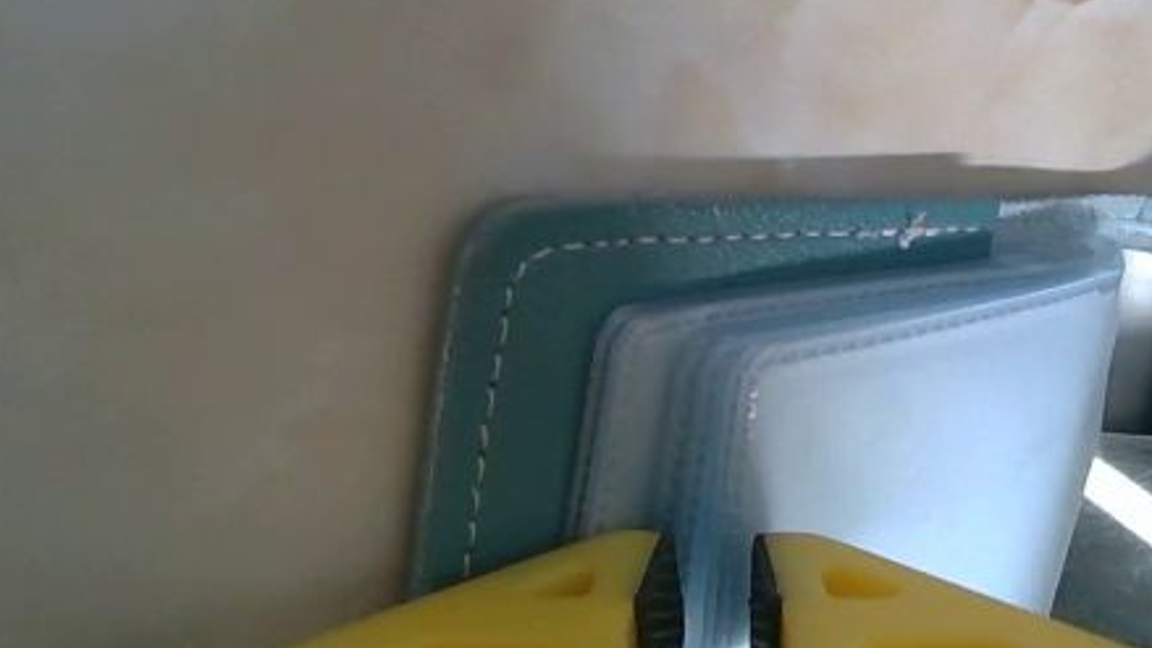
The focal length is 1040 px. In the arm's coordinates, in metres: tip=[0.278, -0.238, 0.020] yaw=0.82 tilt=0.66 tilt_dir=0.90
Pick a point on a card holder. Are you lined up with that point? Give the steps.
Card holder: pixel (510, 355)
Spot straight below the gripper: (708, 579)
Gap right in the image ≈ -0.015 m
Gap up in the image ≈ 0.026 m
Image right, in the arm's axes = (cos(yaw), sin(yaw)) = (cos(0.82), sin(0.82)) = (0.682, 0.731)
Image up, in the arm's axes = (-sin(yaw), cos(yaw)) = (-0.731, 0.682)
Move = gap right · image right + gap up · image up = -0.015 · (0.682, 0.731) + 0.026 · (-0.731, 0.682) = (-0.029, 0.007) m
Goal = tip + move = (0.278, -0.238) + (-0.029, 0.007) = (0.249, -0.231) m
Length of the move = √((-0.029)² + 0.007²) = 0.030 m
Lined up (within 0.02 m)? 0.030 ≥ 0.02, so no
